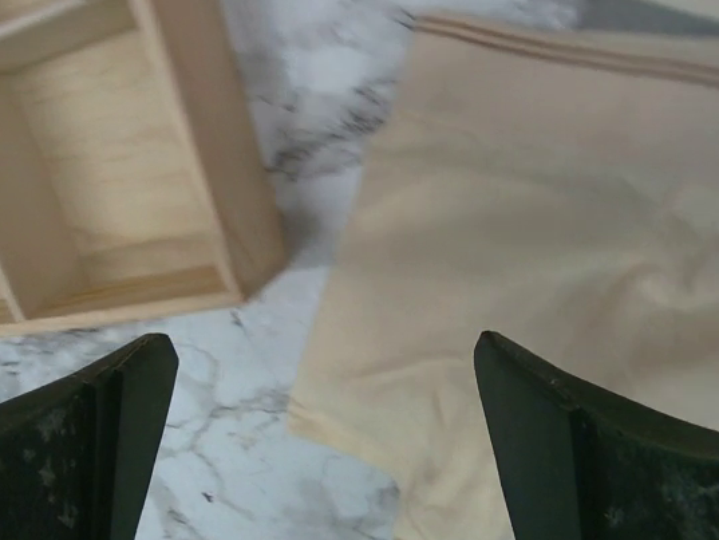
Query: in the picture how much farther away the surface at <534, 23> is than the surface at <0, 449>
A) 211 mm B) 55 mm C) 107 mm
Result: C
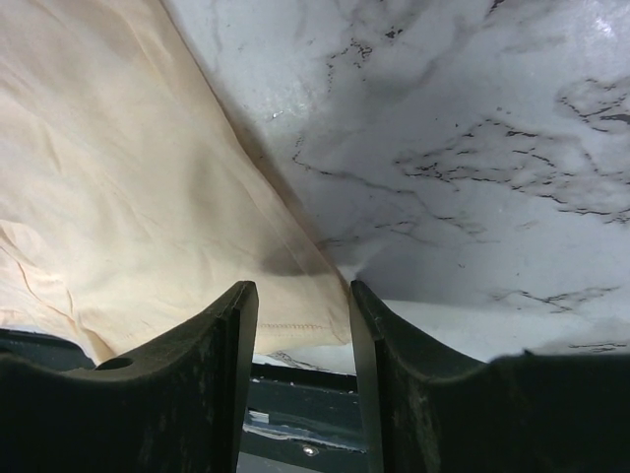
Query: in the picture how much farther away the surface at <214, 244> is than the surface at <302, 85>
A) 78 mm B) 55 mm
Result: B
